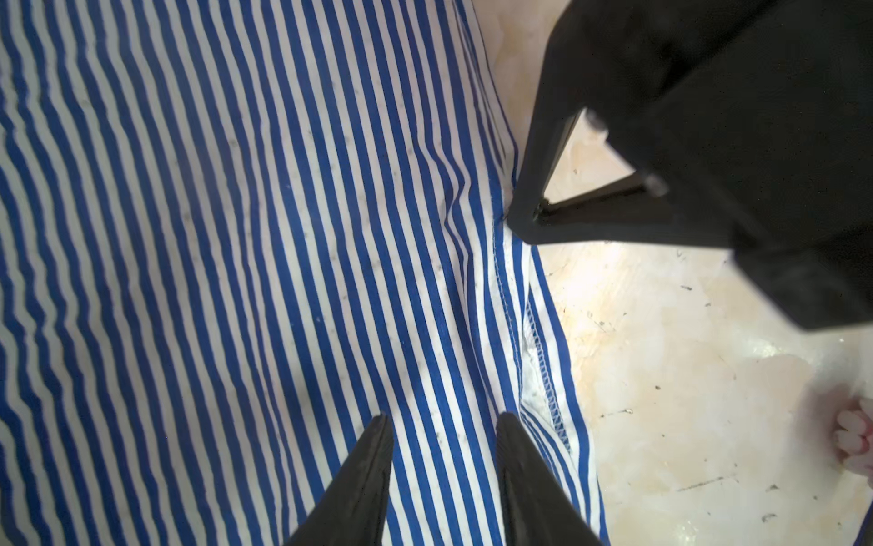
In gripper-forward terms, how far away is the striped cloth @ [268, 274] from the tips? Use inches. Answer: 2.4 in
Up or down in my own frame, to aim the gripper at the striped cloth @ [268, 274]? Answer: up
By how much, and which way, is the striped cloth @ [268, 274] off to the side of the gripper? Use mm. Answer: 78 mm left
